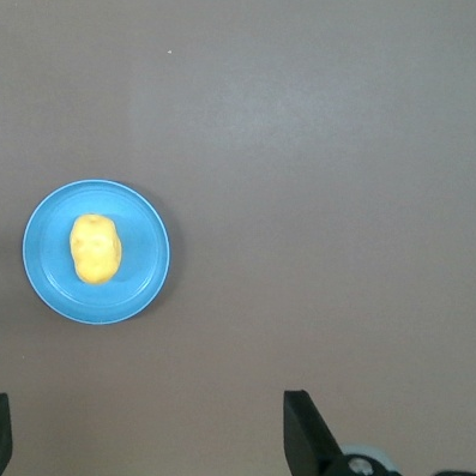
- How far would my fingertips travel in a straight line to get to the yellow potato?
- 42.8 cm
